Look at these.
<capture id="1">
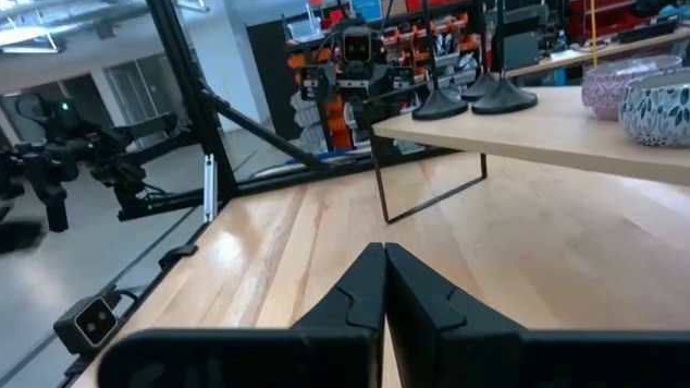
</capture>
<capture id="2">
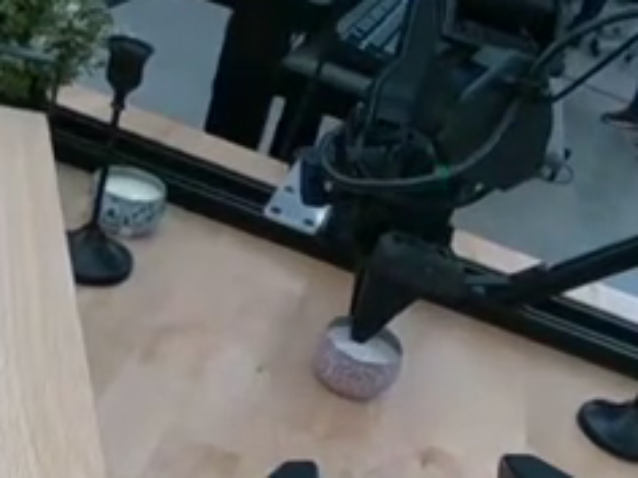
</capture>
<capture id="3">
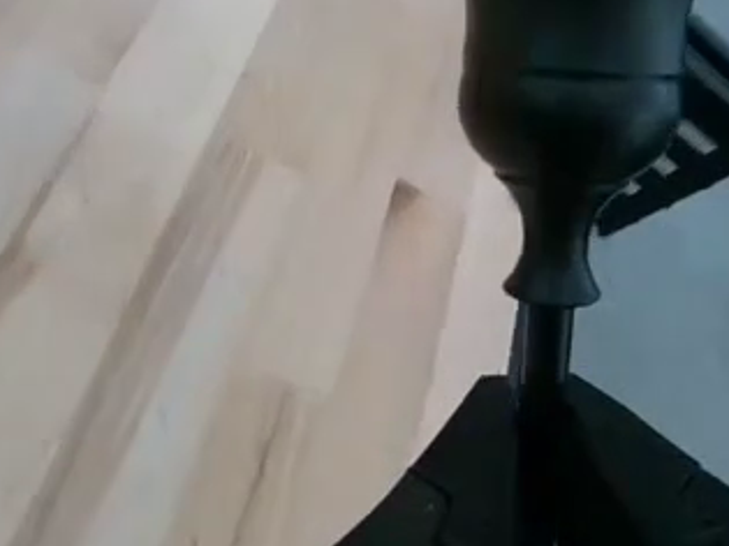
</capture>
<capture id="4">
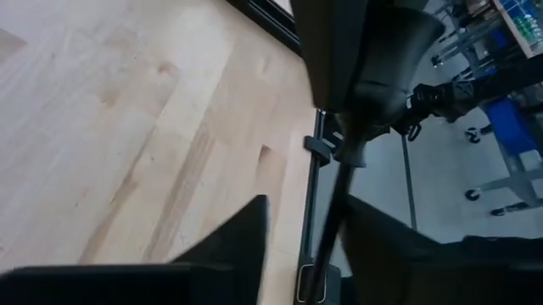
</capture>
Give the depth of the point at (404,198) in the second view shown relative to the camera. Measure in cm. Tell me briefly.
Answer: 56.5 centimetres or so.
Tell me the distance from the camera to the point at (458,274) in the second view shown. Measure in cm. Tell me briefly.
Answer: Around 55.2 centimetres.
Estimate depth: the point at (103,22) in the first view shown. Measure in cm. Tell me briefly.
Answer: 430.6 centimetres from the camera.
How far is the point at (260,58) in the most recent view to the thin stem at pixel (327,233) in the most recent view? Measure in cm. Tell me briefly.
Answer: 43.5 centimetres
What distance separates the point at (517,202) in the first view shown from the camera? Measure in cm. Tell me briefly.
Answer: Estimated at 48.7 centimetres.
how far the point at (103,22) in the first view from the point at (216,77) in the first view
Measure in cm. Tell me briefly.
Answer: 140.2 centimetres or so.
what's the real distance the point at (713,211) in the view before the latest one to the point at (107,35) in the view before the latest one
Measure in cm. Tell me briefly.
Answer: Somewhere around 220.8 centimetres.
